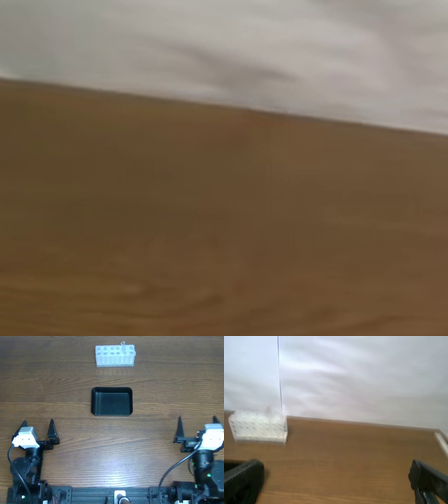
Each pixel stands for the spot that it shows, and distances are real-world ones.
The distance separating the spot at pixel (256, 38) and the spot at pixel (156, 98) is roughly 10 cm.
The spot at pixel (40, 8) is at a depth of 64 cm.
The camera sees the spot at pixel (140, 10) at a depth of 62 cm.
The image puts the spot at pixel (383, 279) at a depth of 43 cm.
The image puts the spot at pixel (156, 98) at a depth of 66 cm.
